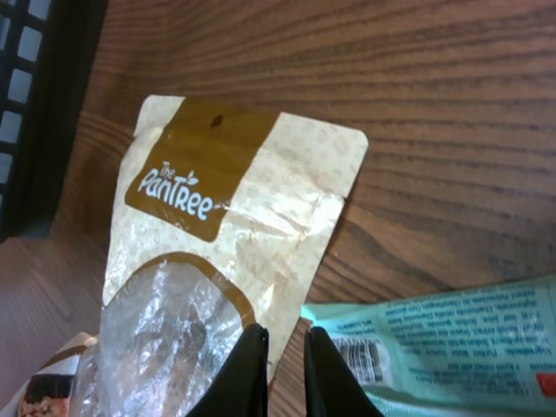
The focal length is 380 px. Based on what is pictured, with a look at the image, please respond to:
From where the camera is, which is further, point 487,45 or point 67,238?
point 67,238

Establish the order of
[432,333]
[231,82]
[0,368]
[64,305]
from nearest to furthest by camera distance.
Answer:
[432,333] → [231,82] → [64,305] → [0,368]

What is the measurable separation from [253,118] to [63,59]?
0.28 meters

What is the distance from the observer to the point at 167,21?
28.1 cm

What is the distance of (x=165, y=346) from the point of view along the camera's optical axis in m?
0.17

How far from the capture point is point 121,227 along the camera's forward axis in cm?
19.3

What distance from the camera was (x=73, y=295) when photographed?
32.6 cm

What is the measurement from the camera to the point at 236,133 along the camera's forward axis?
17.3 cm

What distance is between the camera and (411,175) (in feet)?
0.43

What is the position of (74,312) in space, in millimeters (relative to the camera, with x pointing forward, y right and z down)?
(319, -168, 86)

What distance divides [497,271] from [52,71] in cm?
38.7

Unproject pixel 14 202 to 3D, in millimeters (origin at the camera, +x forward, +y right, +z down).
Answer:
(352, -240, -6)

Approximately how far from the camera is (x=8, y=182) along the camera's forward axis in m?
0.34

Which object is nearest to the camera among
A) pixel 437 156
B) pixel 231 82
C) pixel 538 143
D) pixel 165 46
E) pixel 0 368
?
pixel 538 143

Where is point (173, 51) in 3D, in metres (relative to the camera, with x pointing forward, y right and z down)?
(0.268, -0.074, -0.111)

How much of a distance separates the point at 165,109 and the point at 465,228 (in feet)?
0.57

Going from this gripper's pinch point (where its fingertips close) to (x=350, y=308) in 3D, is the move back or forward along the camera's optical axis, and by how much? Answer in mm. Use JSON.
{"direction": "forward", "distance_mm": 42}

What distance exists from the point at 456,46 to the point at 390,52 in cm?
2.6

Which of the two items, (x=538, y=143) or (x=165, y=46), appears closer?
(x=538, y=143)

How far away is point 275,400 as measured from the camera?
15.9cm

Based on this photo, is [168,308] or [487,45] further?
[168,308]

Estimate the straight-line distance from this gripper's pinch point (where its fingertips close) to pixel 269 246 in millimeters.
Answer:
60

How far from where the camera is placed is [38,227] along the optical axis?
15.13 inches

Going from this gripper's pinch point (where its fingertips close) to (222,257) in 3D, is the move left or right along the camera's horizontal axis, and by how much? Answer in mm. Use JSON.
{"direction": "left", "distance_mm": 27}

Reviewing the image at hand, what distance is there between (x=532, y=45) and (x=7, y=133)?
0.38 m

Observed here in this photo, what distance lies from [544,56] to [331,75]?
8.1cm

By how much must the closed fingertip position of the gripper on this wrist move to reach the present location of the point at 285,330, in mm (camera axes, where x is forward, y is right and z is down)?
(61, -1, 16)
